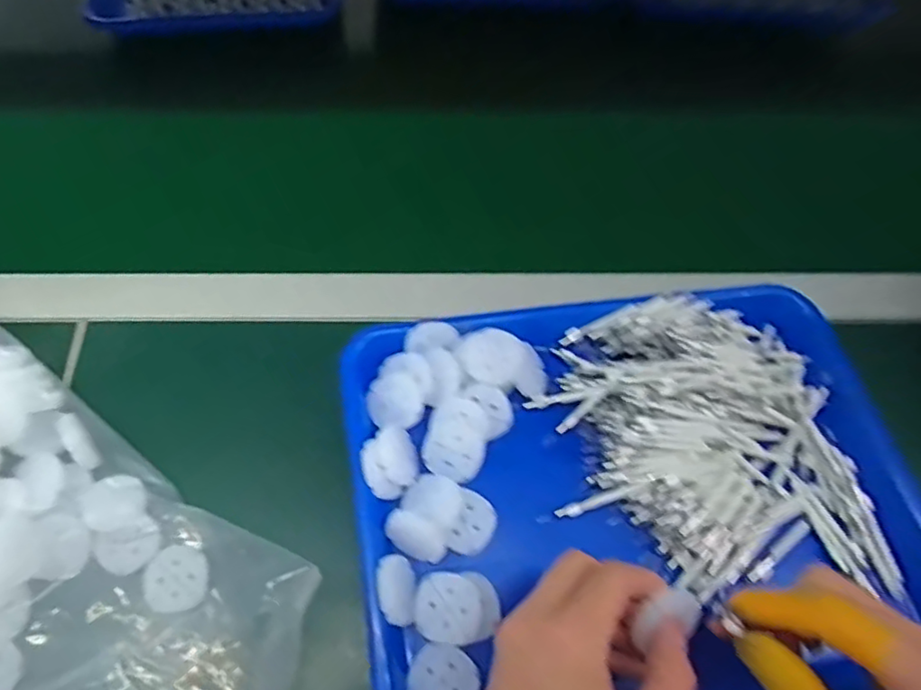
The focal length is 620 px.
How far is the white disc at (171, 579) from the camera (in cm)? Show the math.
Opposite edges: (174, 544), (174, 614)
True size ≈ 4.0 cm
Apparent size = 614 - 544 = 70 px
Depth = focal length × true size / apparent size = 620 × 4.0 / 70 = 35.4 cm
